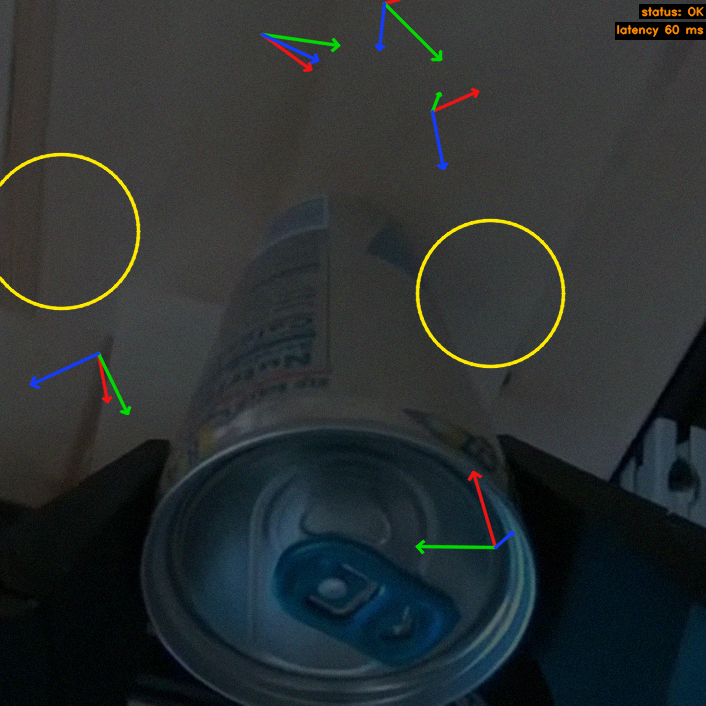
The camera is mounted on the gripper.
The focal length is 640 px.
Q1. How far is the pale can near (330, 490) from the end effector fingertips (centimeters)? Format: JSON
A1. {"value_cm": 3.1}

